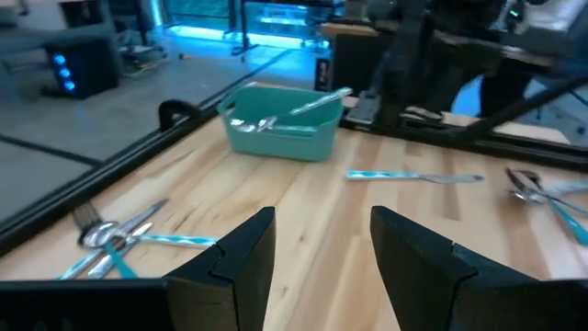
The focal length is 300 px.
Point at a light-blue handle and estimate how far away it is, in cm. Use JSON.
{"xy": [356, 175], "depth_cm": 47.2}
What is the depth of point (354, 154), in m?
0.54
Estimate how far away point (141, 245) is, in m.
0.35
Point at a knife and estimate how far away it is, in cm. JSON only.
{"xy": [105, 266], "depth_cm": 31.8}
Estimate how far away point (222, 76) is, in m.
3.40
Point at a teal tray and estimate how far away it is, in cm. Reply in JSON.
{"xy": [255, 102], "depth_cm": 58.2}
